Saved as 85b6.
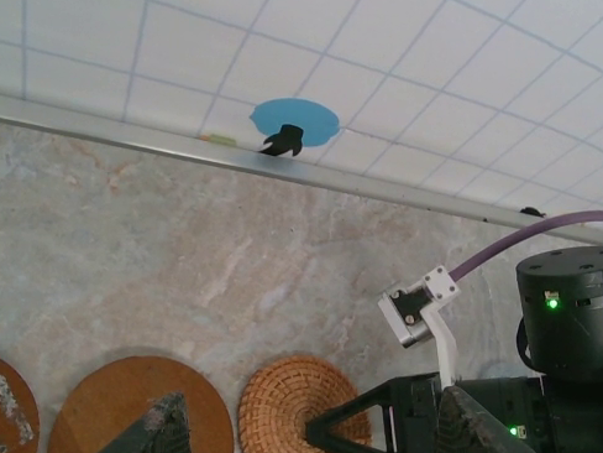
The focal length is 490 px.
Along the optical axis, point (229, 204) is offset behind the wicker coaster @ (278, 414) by 9 cm.
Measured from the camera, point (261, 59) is 41 cm away.
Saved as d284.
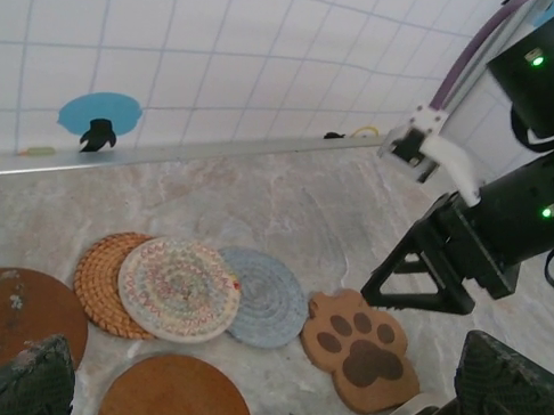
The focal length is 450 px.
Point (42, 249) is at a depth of 37 cm.
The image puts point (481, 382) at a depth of 9 cm.
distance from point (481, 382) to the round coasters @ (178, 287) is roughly 32 cm
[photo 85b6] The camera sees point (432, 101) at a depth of 47 cm.
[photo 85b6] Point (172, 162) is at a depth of 42 cm.
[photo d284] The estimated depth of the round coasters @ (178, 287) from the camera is 38 cm.
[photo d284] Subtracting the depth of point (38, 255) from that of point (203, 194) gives 13 cm.
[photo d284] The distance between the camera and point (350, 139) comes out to 76 cm.
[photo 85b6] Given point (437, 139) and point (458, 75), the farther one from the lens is point (437, 139).
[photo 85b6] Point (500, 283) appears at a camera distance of 54 cm.
